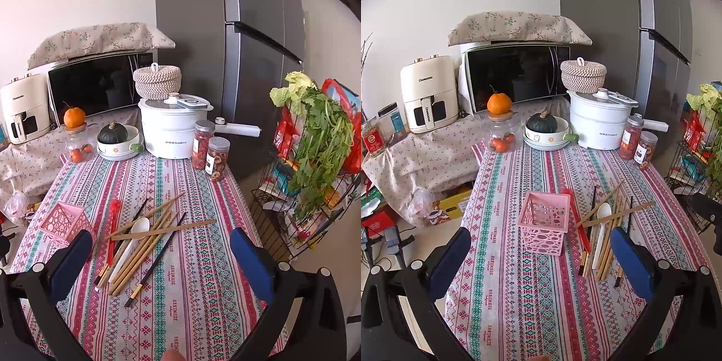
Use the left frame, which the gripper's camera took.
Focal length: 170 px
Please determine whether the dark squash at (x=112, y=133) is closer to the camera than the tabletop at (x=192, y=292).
no
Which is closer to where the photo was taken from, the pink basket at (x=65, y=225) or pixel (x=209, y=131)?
The pink basket at (x=65, y=225).
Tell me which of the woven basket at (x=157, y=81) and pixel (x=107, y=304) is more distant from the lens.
Probably the woven basket at (x=157, y=81).
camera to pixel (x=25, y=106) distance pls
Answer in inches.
About 17.0 in.
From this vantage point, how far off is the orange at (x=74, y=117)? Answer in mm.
Roughly 471 mm from the viewpoint.
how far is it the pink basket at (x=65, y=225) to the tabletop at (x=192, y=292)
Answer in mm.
It's about 294 mm.
